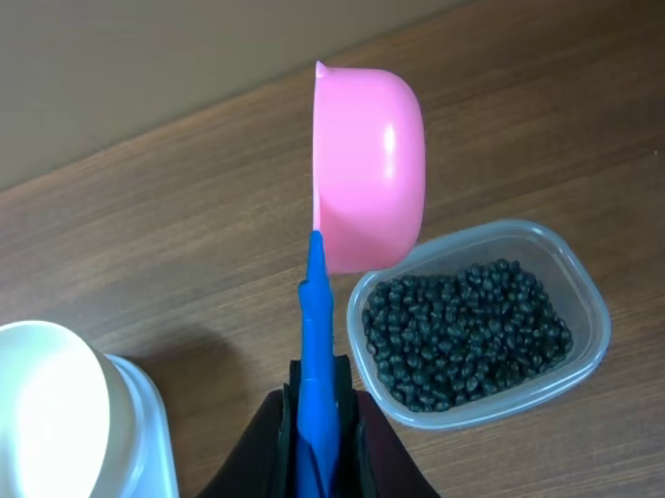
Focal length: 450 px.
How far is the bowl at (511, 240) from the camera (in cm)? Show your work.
Physical size ≈ 12.2 cm
Edges: (448, 236), (508, 416)
Size in pixels = sqrt((508 - 448)^2 + (416 - 236)^2) = 190 px
Distance = focal length * physical size / size in pixels = 450 * 12.2 / 190 = 28.9 cm
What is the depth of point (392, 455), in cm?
6.6
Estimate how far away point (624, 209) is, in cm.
37.6
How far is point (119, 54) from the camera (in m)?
0.443
